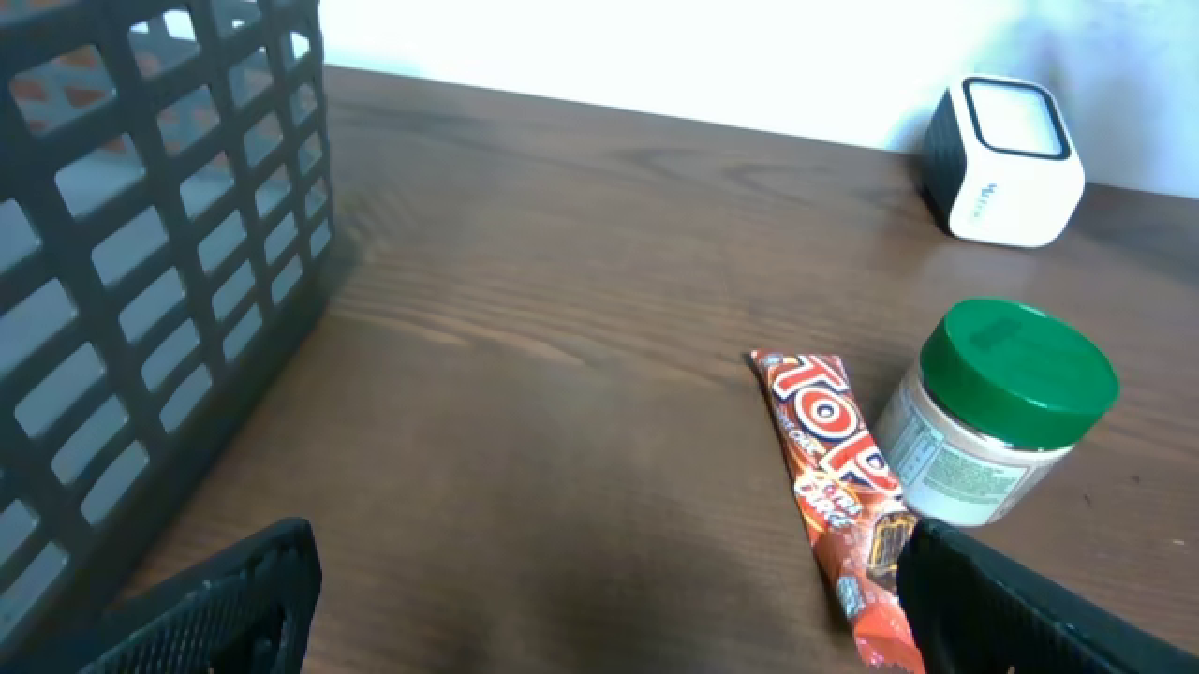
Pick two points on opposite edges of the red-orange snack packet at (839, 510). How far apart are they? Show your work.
Real span ≈ 4.1 cm
Endpoints: (805, 522), (899, 490)
Span in pixels = √((899 − 805)² + (522 − 490)²) = 99 px
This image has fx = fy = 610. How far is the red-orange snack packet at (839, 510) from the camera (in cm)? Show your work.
Distance from the camera = focal length × real span / span in pixels = 610 × 4.1 / 99 = 25.3 cm
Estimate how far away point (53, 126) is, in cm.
13.8
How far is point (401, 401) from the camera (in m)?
0.29
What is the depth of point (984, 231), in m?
0.46
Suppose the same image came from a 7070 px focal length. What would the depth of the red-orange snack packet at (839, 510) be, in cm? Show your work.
Distance from the camera = focal length × real span / span in pixels = 7070 × 4.1 / 99 = 292.8 cm
